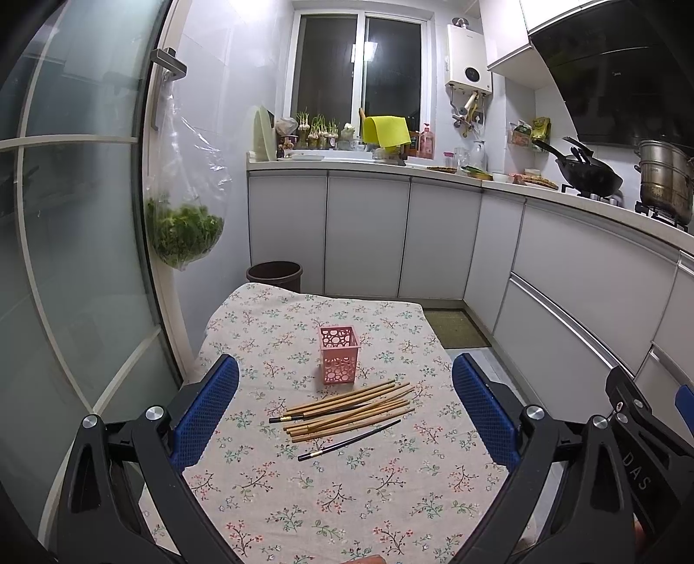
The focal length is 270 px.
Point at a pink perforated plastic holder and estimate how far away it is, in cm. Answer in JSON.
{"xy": [345, 367], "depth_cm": 52.7}
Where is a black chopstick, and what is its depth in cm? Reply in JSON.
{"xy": [350, 441], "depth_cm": 40.2}
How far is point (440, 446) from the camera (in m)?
0.385
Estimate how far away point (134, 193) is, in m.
0.341
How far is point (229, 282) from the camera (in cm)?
110.3
